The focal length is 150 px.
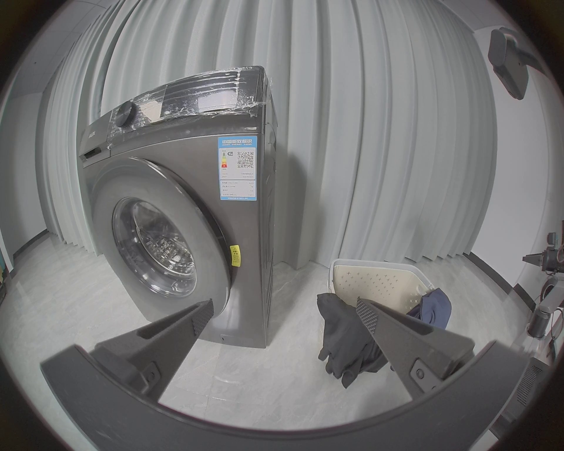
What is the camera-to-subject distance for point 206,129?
214 mm

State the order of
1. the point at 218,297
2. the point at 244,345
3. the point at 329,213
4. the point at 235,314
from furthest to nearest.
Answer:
the point at 329,213 > the point at 244,345 > the point at 235,314 > the point at 218,297

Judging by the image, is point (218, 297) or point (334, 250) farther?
point (334, 250)

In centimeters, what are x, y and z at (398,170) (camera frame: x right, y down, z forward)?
(69.7, -32.9, 74.8)

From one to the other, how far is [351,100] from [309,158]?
39.3 centimetres

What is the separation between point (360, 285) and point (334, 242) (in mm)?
363

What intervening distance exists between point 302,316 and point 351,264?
0.360 metres

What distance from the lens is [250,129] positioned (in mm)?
217

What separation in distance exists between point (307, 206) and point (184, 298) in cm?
67.7

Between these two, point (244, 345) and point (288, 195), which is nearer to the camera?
point (244, 345)

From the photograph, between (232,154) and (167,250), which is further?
(167,250)

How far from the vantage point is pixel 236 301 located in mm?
376

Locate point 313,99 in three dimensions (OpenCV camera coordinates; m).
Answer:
(0.150, -0.593, 0.584)

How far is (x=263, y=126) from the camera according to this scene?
22.5cm

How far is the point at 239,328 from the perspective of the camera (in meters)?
0.435

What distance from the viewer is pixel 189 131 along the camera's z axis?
0.214 metres

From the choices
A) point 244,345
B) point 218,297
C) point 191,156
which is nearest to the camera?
point 191,156

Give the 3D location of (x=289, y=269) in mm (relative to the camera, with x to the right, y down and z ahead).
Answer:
(50, 294, 998)

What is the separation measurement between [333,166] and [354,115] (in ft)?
0.955

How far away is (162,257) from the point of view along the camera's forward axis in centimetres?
44.7

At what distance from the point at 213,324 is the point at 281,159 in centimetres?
77.5

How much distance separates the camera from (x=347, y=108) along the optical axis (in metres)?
0.623

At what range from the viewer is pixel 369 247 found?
997 millimetres
